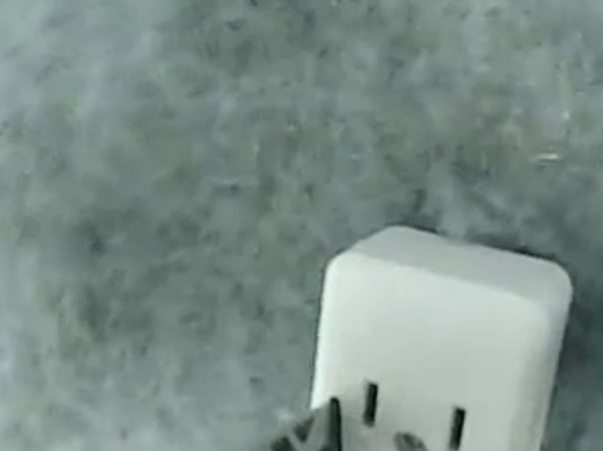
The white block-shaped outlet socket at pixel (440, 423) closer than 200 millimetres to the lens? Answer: Yes.
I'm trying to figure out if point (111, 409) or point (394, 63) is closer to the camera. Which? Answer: Point (394, 63).
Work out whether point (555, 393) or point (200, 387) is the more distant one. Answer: Point (200, 387).
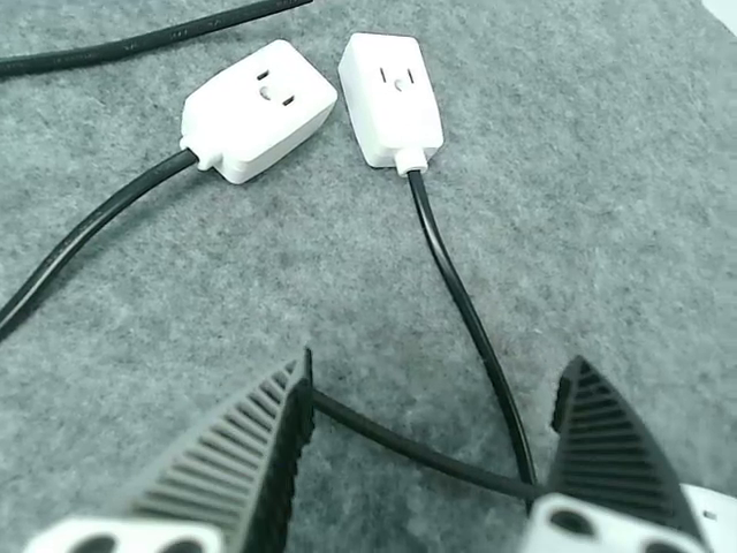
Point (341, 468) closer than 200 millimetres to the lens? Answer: Yes.
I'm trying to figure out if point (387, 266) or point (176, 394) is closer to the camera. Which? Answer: Point (176, 394).
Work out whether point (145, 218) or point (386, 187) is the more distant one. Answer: Point (386, 187).
